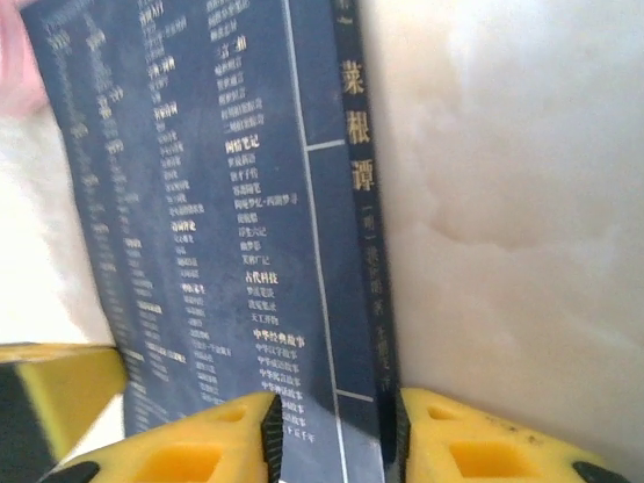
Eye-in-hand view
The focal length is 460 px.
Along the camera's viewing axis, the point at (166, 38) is 11.5 cm out.
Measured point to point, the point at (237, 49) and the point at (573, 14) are 6.6 cm apart.
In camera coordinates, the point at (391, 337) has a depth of 9.3 cm.
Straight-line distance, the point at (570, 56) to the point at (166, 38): 9.4 cm.
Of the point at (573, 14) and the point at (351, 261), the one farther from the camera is the point at (351, 261).
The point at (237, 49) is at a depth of 9.9 cm.
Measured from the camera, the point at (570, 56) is 6.3 cm away.
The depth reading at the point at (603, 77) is 6.1 cm.
